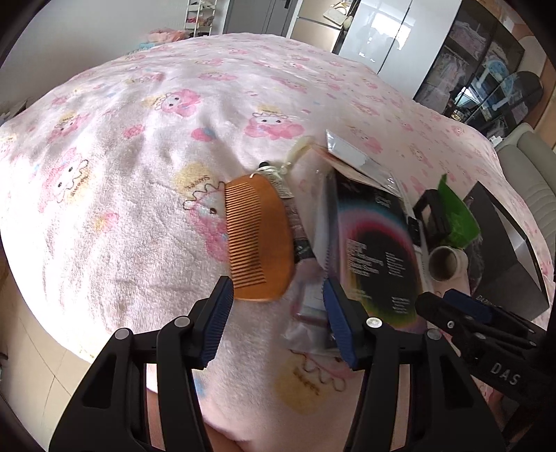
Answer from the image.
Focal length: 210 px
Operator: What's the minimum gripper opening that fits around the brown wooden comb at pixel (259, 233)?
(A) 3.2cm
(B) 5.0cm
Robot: B
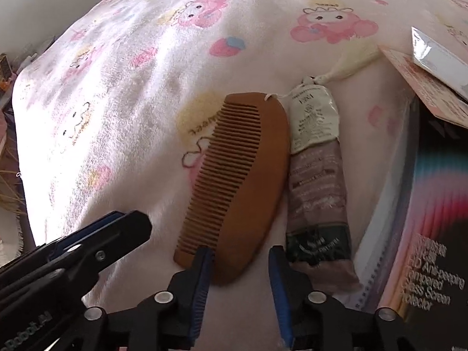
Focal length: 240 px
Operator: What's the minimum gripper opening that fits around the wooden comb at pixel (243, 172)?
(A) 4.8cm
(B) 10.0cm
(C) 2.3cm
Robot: A
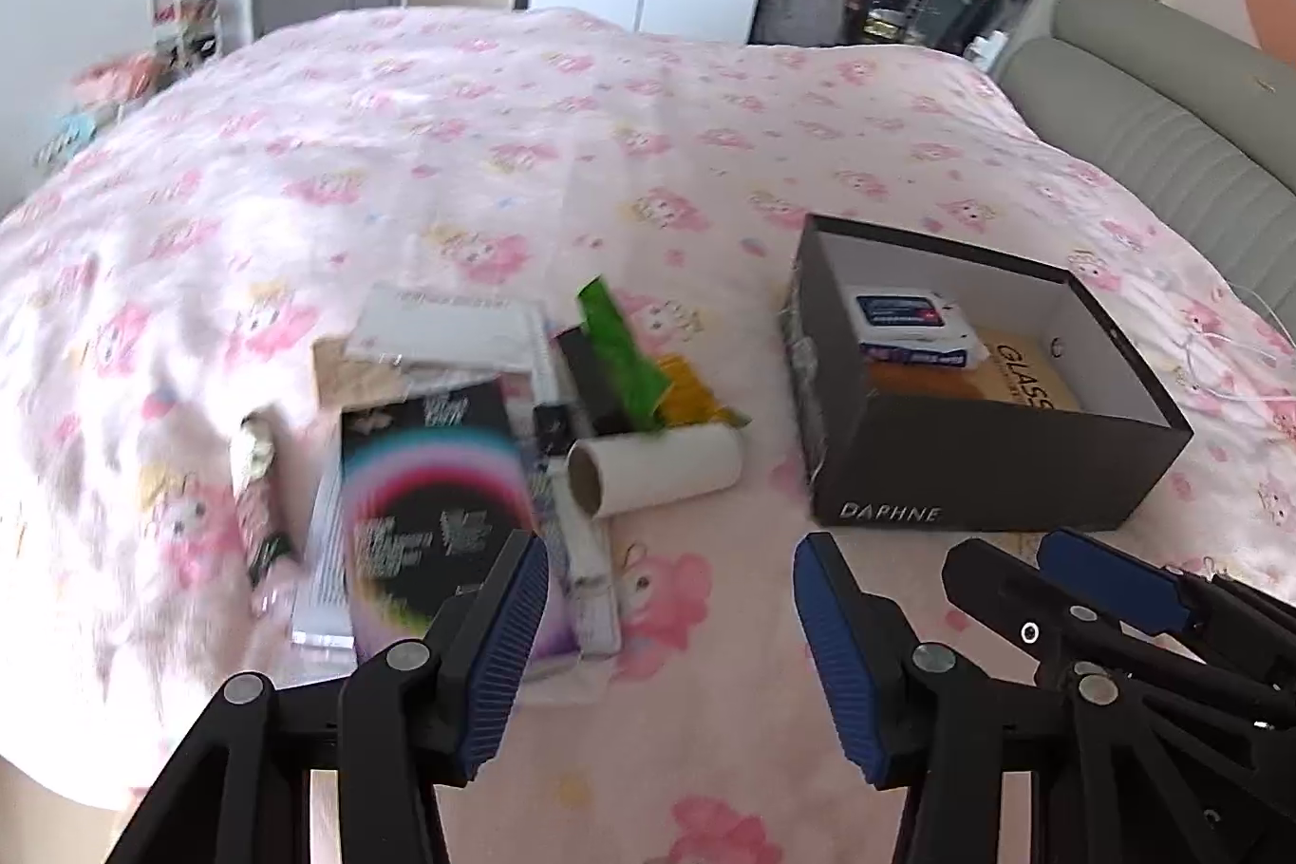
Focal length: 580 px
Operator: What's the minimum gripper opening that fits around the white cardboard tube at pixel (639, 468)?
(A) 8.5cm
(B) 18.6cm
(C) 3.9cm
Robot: C
